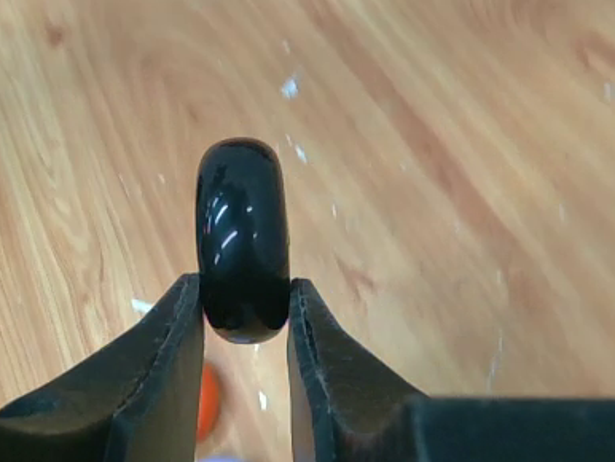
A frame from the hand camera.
Query: Need depth of the spot at column 606, row 324 from the camera. (in centimeters)
Result: 26.4cm
Query: Work out which of the spot at column 249, row 268 and the spot at column 539, row 343 is closer to the camera.
Result: the spot at column 249, row 268
Query: In three-dimensional space, how far apart are the spot at column 179, row 265 and the spot at column 539, row 343, in centimeters?
Result: 17.4cm
Query: Checking: how far is the spot at column 606, row 324 from the spot at column 199, row 155, in centimeters?
Result: 21.3cm
Query: In the actual world, the spot at column 403, row 58 is how far from the spot at column 242, row 349, in centimeters?
Result: 17.3cm
